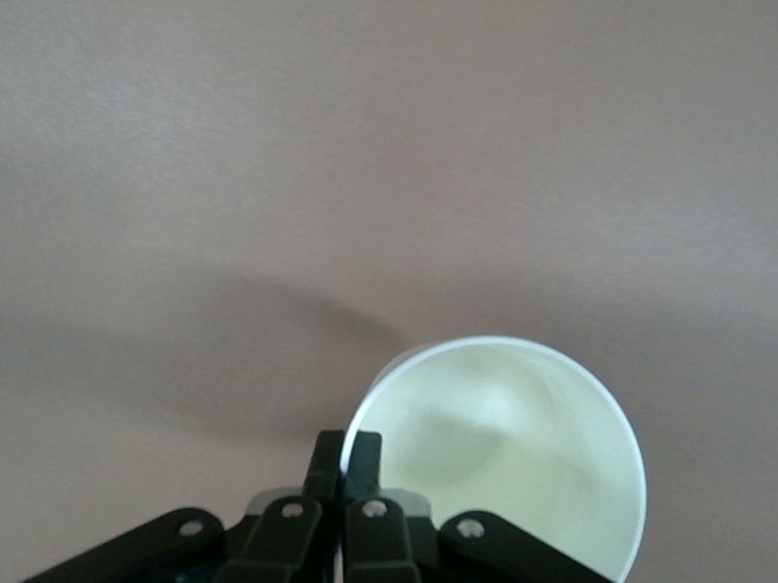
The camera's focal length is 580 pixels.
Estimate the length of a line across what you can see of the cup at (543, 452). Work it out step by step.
Real size ≈ 8.0 cm
Opposite edges: (365, 395), (645, 485)
Apparent size = √((645 - 365)² + (485 - 395)²) = 294 px
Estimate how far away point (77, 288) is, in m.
0.253
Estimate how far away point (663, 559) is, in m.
0.286
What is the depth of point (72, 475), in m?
0.260
